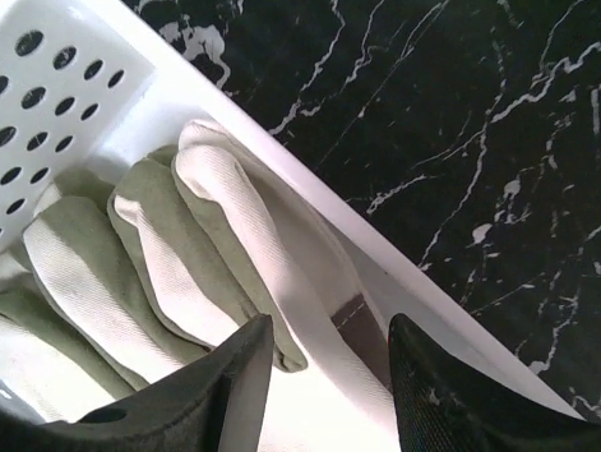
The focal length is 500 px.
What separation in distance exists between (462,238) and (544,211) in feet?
0.118

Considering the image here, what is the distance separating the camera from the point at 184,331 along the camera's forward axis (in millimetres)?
183

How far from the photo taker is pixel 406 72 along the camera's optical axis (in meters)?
0.198

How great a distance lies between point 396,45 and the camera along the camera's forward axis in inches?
7.74

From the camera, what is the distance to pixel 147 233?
0.176m

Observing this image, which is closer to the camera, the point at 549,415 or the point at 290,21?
the point at 549,415

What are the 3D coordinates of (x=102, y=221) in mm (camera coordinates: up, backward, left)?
(1, -185, 70)

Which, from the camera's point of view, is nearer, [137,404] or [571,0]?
[137,404]

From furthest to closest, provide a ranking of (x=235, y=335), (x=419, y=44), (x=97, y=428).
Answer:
(x=419, y=44) → (x=235, y=335) → (x=97, y=428)

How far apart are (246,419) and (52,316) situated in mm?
125

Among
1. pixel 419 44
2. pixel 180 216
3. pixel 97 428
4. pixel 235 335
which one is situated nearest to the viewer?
pixel 97 428

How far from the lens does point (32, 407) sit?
0.205 metres

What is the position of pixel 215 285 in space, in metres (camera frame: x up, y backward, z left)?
(-0.021, -0.174, 0.029)

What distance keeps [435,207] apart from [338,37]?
77mm

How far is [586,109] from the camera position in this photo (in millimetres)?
196

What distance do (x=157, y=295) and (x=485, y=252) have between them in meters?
0.131

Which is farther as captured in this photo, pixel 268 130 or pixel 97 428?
pixel 268 130

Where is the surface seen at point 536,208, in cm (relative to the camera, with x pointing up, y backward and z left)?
(0.7, -20.2, -9.8)

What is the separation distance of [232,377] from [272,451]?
0.383 ft

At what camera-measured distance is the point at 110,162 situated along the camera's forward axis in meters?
0.204

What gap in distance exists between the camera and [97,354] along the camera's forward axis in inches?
7.62

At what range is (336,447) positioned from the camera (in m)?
0.190
